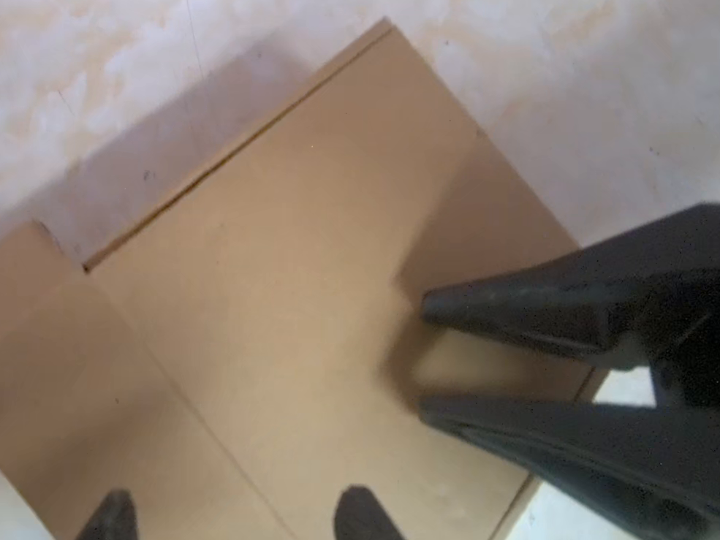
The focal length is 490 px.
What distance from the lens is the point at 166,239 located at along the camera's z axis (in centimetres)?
14.5

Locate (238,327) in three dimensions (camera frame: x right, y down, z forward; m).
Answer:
(-0.038, 0.017, 0.151)

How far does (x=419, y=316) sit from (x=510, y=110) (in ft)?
0.538

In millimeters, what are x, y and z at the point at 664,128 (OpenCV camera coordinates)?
(178, -82, 353)

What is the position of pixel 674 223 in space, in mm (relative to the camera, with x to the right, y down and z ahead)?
(81, -13, 159)

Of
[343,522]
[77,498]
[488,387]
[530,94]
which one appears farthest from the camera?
[530,94]

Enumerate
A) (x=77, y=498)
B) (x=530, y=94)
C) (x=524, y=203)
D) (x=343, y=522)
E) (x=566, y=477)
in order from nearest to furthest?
1. (x=343, y=522)
2. (x=77, y=498)
3. (x=566, y=477)
4. (x=524, y=203)
5. (x=530, y=94)

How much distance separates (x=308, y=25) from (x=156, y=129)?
0.099 m

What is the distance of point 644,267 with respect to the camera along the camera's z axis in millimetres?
156

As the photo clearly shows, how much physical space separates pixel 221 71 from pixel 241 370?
0.141m

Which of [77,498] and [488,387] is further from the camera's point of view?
[488,387]

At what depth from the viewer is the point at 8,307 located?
0.406 ft

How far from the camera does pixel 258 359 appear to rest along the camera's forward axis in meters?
0.153

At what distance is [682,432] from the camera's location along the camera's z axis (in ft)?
0.442

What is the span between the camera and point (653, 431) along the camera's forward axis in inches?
5.37

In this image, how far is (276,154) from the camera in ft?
0.552

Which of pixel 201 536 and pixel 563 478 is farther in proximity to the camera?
pixel 563 478

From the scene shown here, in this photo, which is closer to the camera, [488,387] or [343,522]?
[343,522]

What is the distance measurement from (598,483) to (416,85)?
13.7 cm

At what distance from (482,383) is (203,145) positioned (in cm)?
14.2

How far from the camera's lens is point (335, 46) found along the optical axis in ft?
0.834

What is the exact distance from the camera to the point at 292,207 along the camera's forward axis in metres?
0.168

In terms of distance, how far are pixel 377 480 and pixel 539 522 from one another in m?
0.123
